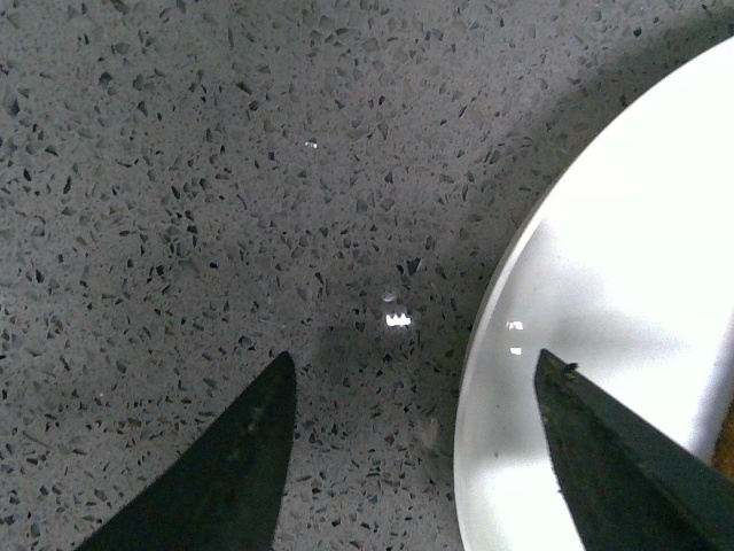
Q1. Distance from camera to the spot at (700,269) minus distance to the spot at (78,57): what is it? Reply in plain English.
A1. Estimated 2.3 cm.

Q2. How far off is the spot at (165,238) from whoever took this picture? Reply in plain English.
A2. 10.0 cm or so.

Q3. what is distance of the spot at (487,77) to the camera
Reply in plain English.
A3. It's 10.4 cm away.

Q4. What depth does the camera see the spot at (515,193) at? Reply in plain English.
A4. 10.9 cm.

